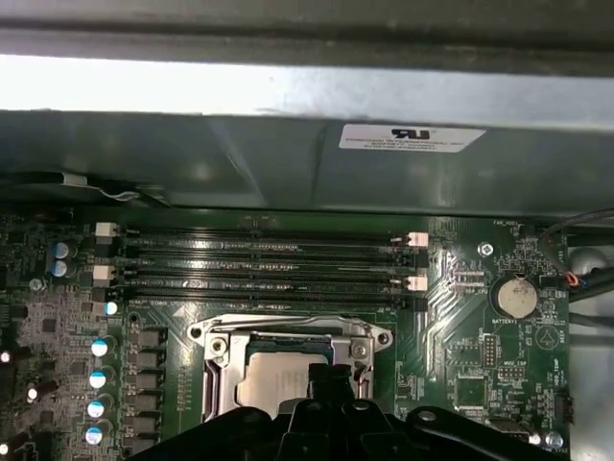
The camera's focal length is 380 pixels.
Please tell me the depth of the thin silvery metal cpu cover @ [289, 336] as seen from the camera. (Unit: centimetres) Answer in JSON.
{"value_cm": 18.8}
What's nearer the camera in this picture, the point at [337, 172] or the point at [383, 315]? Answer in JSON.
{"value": "point at [337, 172]"}
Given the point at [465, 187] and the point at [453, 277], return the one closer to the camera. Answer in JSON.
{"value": "point at [465, 187]"}
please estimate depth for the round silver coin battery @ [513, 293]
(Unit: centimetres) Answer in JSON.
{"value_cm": 18.8}
